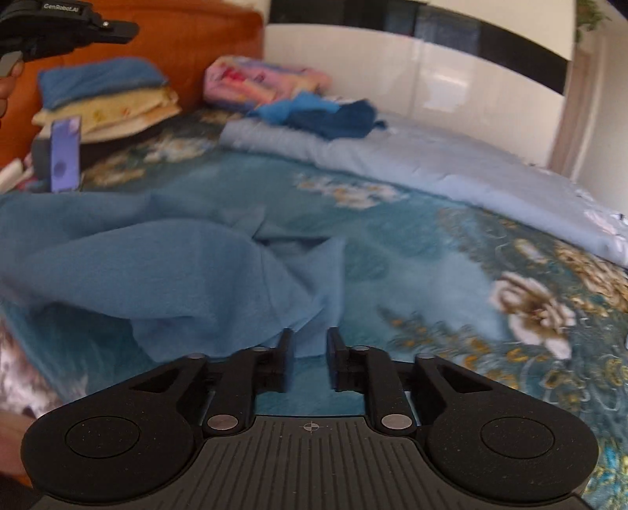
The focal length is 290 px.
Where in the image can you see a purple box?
(65, 153)

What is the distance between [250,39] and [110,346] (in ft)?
5.804

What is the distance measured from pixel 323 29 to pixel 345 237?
1.860 m

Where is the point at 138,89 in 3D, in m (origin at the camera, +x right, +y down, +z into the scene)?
(-0.489, -0.511, 0.607)

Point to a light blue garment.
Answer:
[188, 267]

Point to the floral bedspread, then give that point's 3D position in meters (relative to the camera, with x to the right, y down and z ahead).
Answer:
(451, 251), at (0.207, -0.028, 0.401)

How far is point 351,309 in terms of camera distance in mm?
286

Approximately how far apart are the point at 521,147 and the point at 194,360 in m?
2.194

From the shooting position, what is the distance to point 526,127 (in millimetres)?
1388

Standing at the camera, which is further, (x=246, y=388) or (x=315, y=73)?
(x=315, y=73)

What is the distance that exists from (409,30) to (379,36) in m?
0.204

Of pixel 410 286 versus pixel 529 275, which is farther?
pixel 529 275

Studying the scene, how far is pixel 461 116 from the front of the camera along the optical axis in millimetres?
1535

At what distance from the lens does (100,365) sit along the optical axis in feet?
0.642

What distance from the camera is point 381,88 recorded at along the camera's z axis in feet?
5.242

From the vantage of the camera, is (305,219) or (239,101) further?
(239,101)

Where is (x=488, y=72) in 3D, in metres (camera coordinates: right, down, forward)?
(1.121, -1.250, 1.294)

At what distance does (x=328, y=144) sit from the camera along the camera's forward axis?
609mm

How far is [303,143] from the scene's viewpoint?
61.8 cm

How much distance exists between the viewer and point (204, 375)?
78mm
